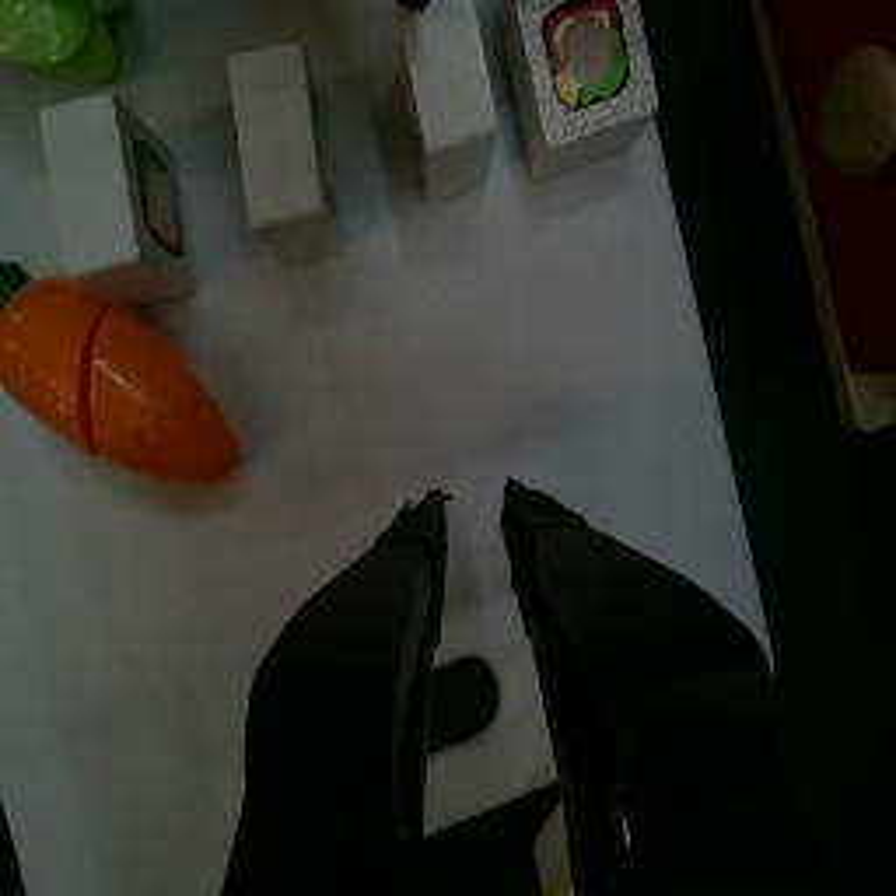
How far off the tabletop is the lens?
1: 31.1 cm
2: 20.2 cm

2

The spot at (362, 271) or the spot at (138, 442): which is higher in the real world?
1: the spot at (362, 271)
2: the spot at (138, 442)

2

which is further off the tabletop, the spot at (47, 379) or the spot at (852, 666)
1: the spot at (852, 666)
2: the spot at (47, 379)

2

